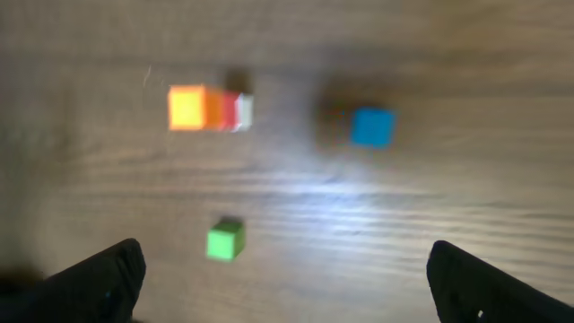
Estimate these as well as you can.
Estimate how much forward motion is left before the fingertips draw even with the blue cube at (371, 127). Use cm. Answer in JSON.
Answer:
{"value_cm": 12.7}
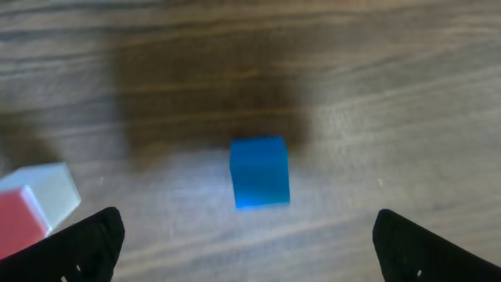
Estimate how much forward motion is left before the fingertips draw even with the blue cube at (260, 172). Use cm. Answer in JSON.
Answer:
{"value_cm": 2.1}
